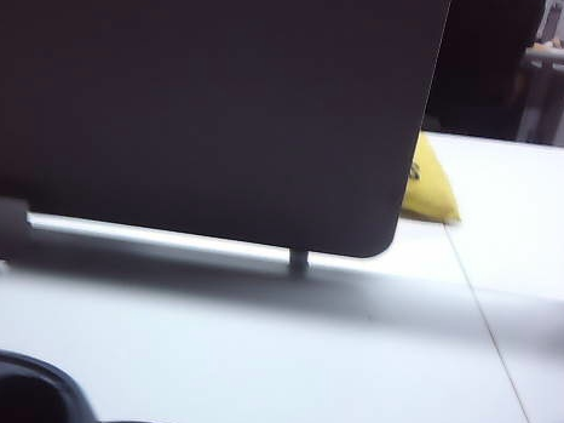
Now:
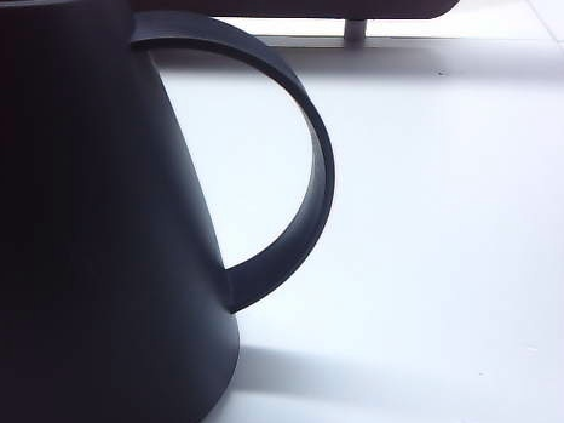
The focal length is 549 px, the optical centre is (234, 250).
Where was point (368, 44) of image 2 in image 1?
[310, 273]
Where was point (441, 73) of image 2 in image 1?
[371, 317]
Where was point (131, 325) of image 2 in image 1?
out of view
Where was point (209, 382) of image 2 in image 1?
out of view
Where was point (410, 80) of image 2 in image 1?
[344, 324]
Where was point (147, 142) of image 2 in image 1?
out of view
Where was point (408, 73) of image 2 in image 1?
[342, 315]
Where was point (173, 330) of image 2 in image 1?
out of view
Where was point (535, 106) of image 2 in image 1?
[451, 367]
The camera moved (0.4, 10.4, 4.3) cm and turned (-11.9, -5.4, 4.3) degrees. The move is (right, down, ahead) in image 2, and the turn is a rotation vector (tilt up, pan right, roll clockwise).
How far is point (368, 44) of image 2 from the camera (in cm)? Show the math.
Match in image 1: (310, 273)
Lens distortion: small
Corrected for the turn = (310, 273) rotated by (11.9, 5.4, -4.3) degrees = (362, 150)
Shift in y = 150 − 44 = 106 px
Pixels from centre = 150 − 250 = -100 px
Depth = (focal length × move down − pixels from centre × move ahead) / shift = (549 × 10.4 − (-100) × 4.3) / 106 = (5709.6 − (-430)) / 106 = 6139.6 / 106 = 57.9 cm
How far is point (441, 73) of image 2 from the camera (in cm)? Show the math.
Match in image 1: (371, 317)
Lens distortion: small
Corrected for the turn = (371, 317) rotated by (11.9, 5.4, -4.3) degrees = (428, 190)
Shift in y = 190 − 73 = 117 px
Pixels from centre = 190 − 250 = -60 px
Depth = (focal length × move down − pixels from centre × move ahead) / shift = (549 × 10.4 − (-60) × 4.3) / 117 = (5709.6 − (-258)) / 117 = 5967.6 / 117 = 51.0 cm
